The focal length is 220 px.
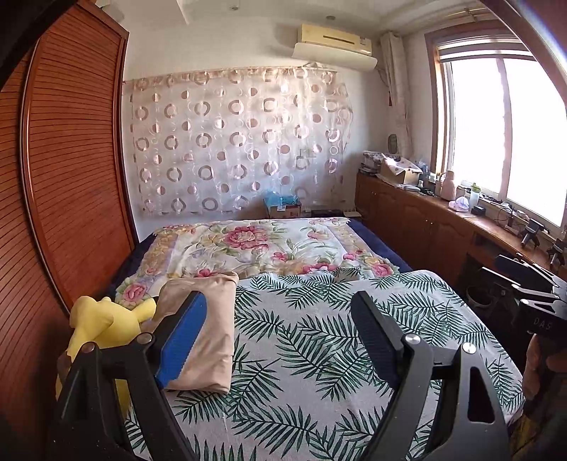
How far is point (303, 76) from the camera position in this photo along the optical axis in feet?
5.364

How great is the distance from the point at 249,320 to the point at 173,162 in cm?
185.1

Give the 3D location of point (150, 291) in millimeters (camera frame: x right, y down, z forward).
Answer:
(-481, 198, 711)

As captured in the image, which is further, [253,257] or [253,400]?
[253,257]

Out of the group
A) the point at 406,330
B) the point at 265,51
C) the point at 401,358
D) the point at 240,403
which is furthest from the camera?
the point at 265,51

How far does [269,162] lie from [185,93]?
3.406 feet

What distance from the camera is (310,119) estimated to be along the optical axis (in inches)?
71.97

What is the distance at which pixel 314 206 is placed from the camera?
2.167 m

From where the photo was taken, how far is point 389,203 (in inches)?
66.50

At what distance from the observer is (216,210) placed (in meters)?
2.029

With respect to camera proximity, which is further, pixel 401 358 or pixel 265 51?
pixel 265 51

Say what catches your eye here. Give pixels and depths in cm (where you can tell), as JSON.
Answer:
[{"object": "folded beige garment", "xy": [209, 330], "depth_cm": 31.3}, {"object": "floral blanket", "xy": [255, 248], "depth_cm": 113.0}, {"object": "cardboard box", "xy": [282, 207], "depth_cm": 191.7}, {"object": "slatted wooden wardrobe", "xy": [71, 177]}, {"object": "palm-leaf cloth", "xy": [319, 355], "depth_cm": 29.9}, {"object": "crumpled yellow garment", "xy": [103, 326], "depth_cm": 37.7}]

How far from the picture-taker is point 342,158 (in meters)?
2.032

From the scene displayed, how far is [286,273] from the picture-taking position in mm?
925

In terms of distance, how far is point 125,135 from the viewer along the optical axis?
1.524 meters

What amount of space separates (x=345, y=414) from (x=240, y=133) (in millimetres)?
2000

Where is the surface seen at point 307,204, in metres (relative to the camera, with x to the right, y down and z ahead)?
(0.296, -0.343, 2.150)

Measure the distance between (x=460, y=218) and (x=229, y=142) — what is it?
74.51 inches
